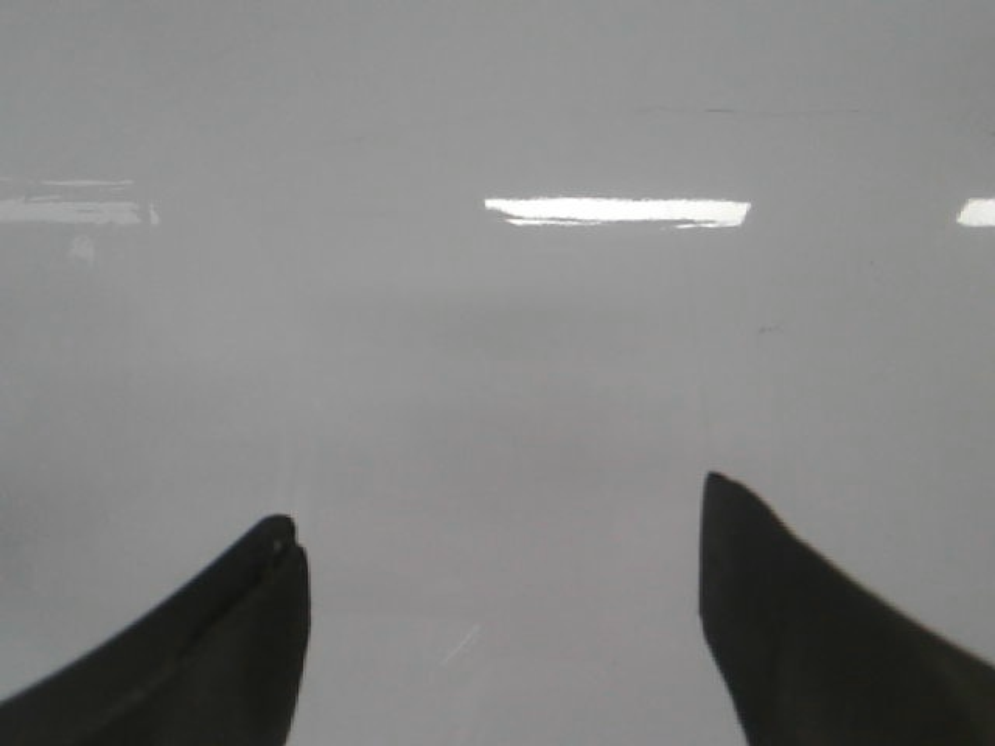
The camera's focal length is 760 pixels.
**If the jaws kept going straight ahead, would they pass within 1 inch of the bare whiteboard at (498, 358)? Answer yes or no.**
no

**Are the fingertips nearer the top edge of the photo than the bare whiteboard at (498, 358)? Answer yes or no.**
no

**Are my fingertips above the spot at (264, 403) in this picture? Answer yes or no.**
no

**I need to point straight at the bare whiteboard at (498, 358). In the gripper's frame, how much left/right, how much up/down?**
left by 0.2 cm, down by 6.0 cm

